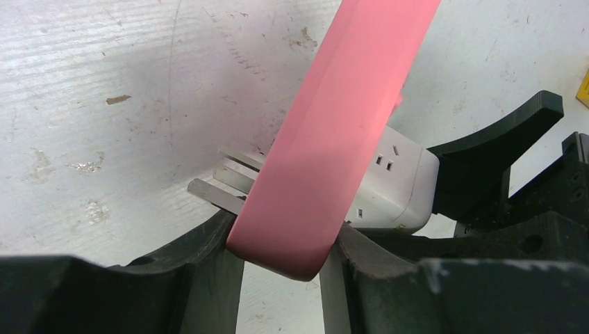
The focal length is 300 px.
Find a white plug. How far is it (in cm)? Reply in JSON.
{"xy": [393, 200], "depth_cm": 15.5}
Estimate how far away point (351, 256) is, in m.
0.08
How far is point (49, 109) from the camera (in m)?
0.16
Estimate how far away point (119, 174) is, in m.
0.18
